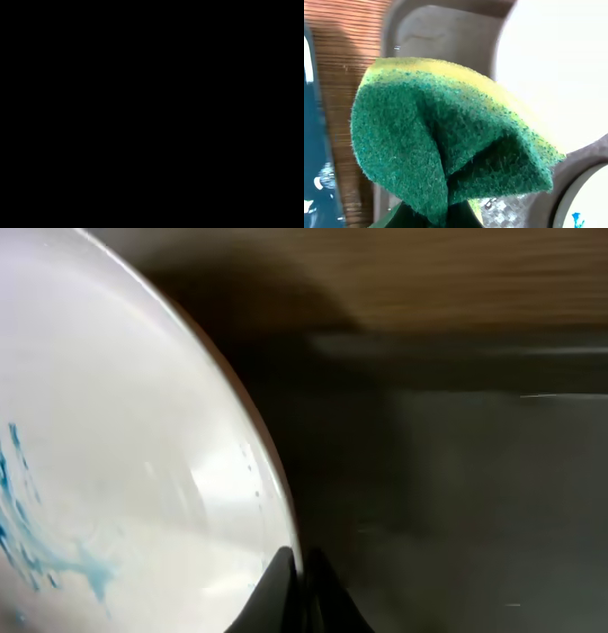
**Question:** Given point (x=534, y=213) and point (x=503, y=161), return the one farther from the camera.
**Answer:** point (x=534, y=213)

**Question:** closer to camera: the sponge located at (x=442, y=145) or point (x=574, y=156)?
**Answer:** the sponge located at (x=442, y=145)

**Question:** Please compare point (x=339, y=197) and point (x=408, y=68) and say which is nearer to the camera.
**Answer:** point (x=408, y=68)

